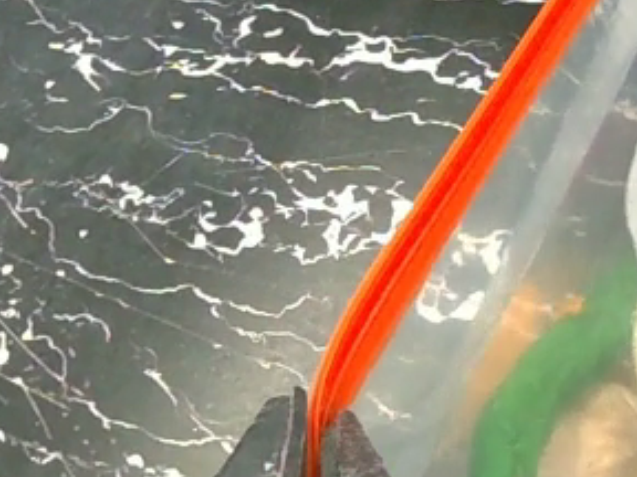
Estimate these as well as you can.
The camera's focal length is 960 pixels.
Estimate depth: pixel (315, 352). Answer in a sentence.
I'd say 46 cm.
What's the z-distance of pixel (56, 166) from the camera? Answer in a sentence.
It's roughly 57 cm from the lens.
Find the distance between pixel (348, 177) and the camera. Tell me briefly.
Approximately 51 cm.
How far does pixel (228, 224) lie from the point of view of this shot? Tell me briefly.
Somewhere near 52 cm.
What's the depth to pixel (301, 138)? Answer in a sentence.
It's roughly 53 cm from the lens.
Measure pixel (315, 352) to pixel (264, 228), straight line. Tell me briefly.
Somewhere around 8 cm.
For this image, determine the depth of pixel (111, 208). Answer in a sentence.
It's roughly 54 cm from the lens.
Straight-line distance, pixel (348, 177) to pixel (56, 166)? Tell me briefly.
About 18 cm.
